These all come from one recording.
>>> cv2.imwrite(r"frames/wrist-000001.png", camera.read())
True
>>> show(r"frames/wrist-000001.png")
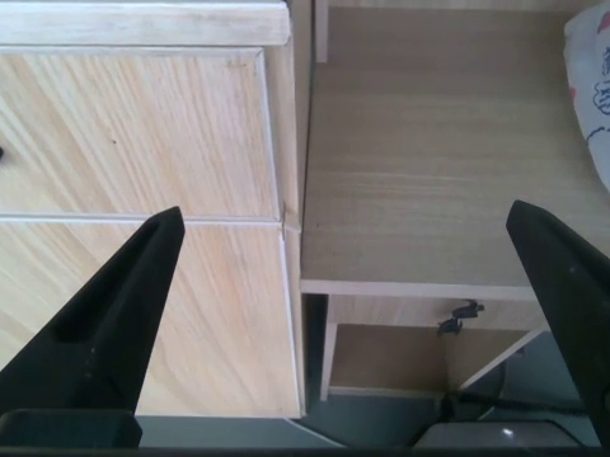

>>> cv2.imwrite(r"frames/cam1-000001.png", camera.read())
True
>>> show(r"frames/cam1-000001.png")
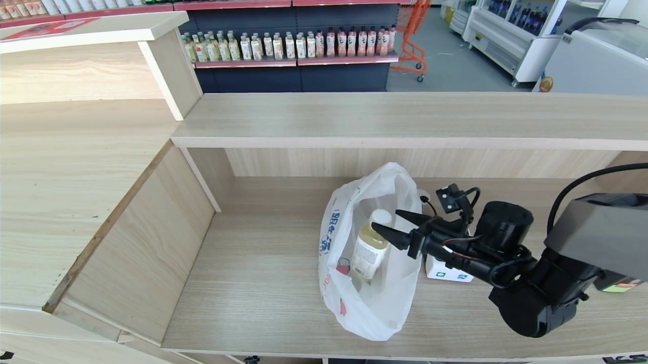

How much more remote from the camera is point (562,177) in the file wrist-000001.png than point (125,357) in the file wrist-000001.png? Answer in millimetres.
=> 365
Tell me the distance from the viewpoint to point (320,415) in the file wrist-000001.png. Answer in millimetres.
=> 968
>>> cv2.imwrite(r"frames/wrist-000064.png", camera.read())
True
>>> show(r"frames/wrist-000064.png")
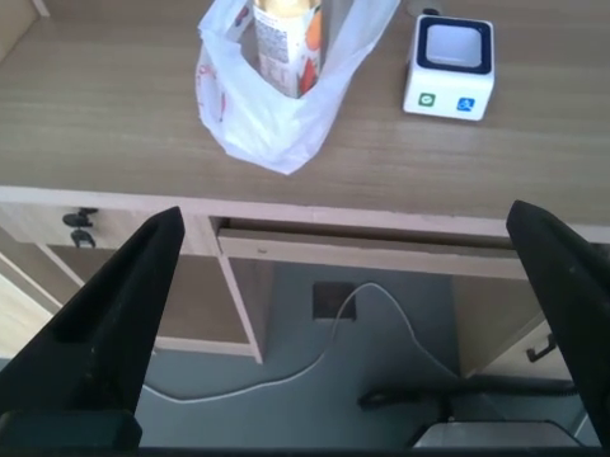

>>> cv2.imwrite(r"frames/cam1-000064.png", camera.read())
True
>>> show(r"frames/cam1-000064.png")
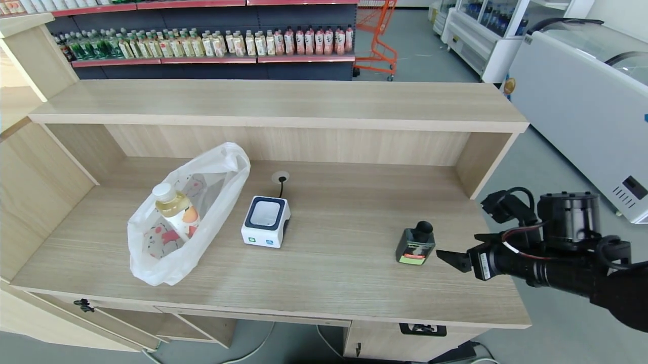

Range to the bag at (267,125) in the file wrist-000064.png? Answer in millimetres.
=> 373
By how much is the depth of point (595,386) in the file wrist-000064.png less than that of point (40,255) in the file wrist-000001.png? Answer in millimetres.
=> 234
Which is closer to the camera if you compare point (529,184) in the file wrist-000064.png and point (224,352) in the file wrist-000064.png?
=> point (529,184) in the file wrist-000064.png
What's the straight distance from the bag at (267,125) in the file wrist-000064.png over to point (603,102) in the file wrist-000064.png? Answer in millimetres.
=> 449
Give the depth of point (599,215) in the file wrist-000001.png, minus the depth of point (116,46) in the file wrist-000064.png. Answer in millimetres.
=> -167
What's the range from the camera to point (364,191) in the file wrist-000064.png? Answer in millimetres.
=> 445
